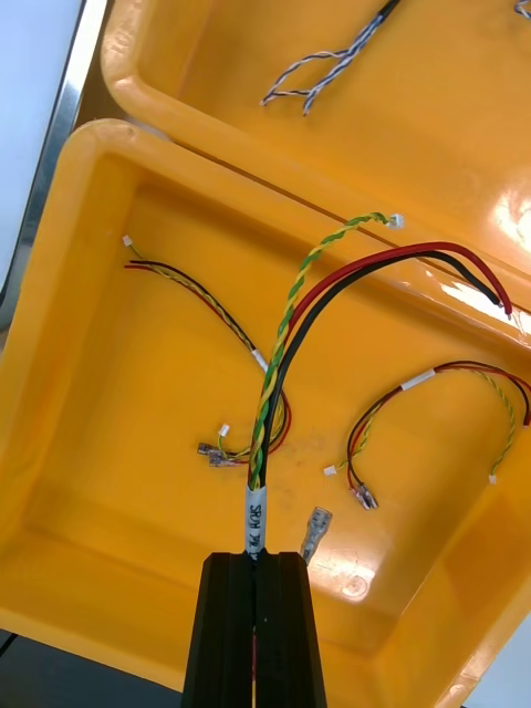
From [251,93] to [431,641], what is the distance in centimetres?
38.0

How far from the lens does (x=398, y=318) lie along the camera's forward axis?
0.929ft

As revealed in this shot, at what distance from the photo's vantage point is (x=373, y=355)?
0.949 ft

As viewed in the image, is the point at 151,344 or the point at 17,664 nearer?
the point at 151,344

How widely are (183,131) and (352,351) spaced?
0.166m

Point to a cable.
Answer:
(261, 444)

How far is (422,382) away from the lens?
294 mm

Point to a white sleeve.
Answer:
[254,520]

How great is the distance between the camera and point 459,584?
30.3 centimetres

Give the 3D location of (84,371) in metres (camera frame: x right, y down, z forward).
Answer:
(-0.116, 0.012, 0.294)

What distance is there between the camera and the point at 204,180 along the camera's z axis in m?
0.203

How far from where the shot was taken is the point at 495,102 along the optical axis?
0.249 meters

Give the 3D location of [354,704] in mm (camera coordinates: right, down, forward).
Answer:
(71, 254, 313)

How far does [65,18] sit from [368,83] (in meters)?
0.173

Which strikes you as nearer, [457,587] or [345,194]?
[345,194]

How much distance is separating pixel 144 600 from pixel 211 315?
0.704 ft

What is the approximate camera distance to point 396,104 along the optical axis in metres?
0.250

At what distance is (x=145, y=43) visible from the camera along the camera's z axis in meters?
0.191

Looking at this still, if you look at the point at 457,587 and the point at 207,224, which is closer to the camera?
the point at 207,224
